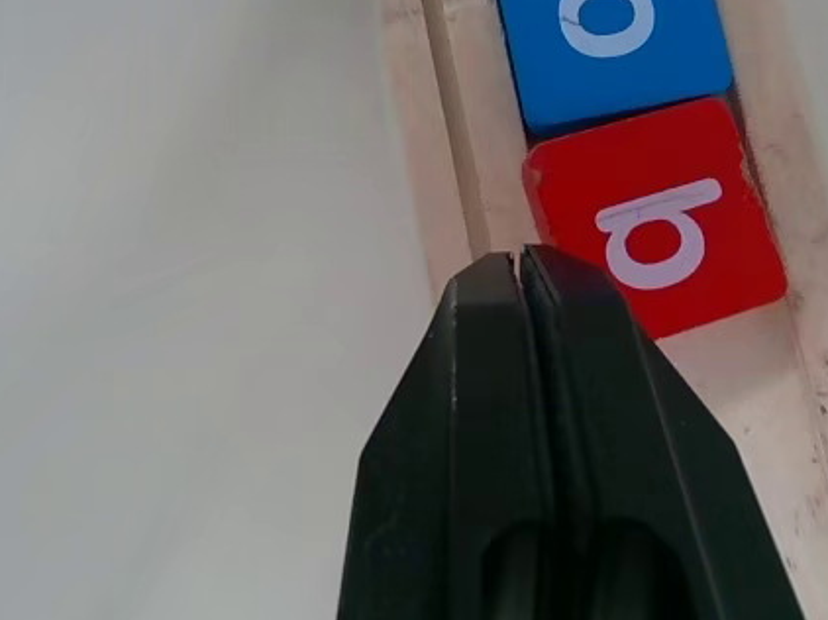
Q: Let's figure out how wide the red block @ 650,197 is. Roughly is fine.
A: 3 centimetres
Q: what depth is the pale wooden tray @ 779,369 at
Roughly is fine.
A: 11 centimetres
